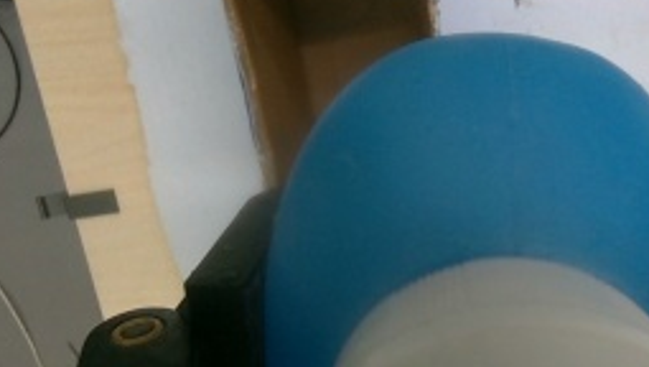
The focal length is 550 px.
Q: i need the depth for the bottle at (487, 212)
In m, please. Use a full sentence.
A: Looking through the camera, the bottle at (487, 212) is about 0.067 m away.
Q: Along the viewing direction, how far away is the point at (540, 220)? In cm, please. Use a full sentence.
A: Along the camera's viewing axis, the point at (540, 220) is 6.6 cm out.
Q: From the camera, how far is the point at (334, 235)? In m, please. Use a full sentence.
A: The range from the camera to the point at (334, 235) is 0.074 m.
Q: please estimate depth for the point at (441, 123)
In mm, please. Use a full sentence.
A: In camera coordinates, the point at (441, 123) has a depth of 73 mm.
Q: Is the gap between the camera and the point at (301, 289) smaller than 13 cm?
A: yes
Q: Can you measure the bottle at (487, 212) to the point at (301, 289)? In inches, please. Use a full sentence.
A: The distance of the bottle at (487, 212) from the point at (301, 289) is about 1.1 in.
